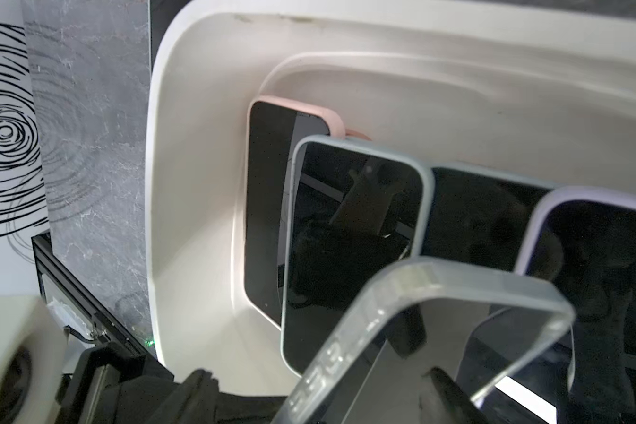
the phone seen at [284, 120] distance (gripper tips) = 136mm
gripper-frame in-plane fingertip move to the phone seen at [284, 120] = left by 21mm and up by 45mm
